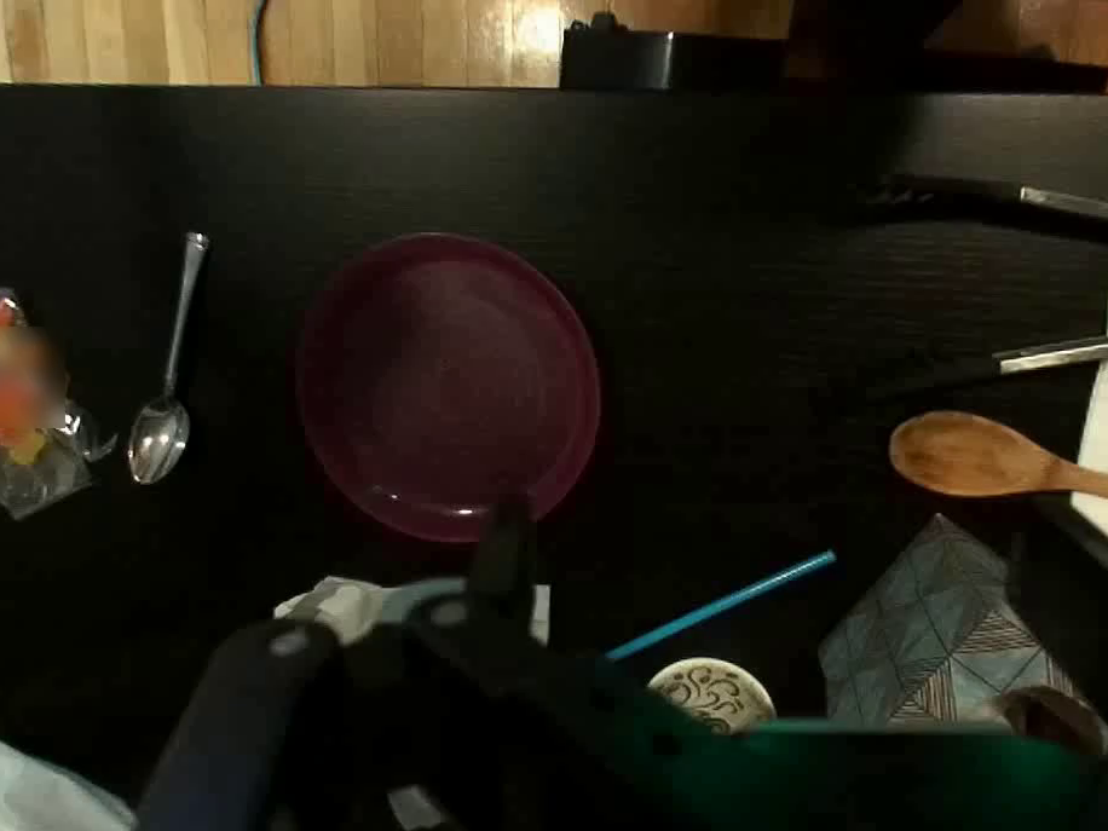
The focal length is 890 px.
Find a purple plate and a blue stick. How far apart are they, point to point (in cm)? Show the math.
Purple plate: at (446, 379), depth ≈ 54.0 cm
Blue stick: at (818, 560), depth ≈ 53.1 cm
Difference across the image ≈ 24.9 cm
Depth difference = 54.0 - 53.1 = 0.9 cm
Distance = √(difference across the image² + depth difference²) = √(24.9² + 0.9²) = 24.9 cm
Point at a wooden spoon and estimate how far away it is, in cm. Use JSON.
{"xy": [958, 451], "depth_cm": 48.6}
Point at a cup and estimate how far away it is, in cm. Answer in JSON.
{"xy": [710, 687], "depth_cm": 56.0}
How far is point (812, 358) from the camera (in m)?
0.50
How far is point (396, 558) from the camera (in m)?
0.58
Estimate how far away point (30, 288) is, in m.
0.58
